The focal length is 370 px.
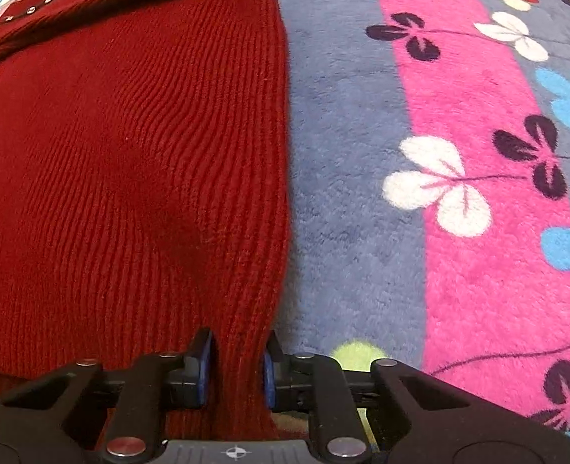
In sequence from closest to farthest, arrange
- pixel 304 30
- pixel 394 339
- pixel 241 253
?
pixel 241 253 → pixel 394 339 → pixel 304 30

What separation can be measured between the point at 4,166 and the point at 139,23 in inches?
6.97

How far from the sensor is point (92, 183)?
182 millimetres

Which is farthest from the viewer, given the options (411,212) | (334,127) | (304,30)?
(304,30)

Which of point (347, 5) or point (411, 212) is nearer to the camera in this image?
point (411, 212)

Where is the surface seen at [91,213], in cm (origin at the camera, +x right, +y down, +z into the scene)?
(-9.7, -1.0, 17.1)

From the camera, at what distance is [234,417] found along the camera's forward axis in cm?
11.7

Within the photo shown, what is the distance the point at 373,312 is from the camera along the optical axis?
6.62 inches

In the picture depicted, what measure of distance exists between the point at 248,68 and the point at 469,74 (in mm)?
156

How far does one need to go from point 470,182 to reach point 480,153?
0.077ft

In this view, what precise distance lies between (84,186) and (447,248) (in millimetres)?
193

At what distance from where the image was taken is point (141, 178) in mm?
170

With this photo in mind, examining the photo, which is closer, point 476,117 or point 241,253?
point 241,253

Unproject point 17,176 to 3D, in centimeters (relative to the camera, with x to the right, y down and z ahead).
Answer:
(-17.7, -4.0, 20.3)

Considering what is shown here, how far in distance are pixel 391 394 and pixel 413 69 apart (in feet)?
0.74

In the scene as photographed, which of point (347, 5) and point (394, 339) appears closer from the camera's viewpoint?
point (394, 339)

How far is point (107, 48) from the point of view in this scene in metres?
0.28

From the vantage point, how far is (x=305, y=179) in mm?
204

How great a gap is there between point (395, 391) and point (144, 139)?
0.17 meters

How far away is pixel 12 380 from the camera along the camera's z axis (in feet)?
0.45

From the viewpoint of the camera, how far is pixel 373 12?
0.27m

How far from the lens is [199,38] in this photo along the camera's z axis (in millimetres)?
250

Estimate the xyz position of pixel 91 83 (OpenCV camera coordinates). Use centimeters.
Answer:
(-15.1, -12.2, 25.6)
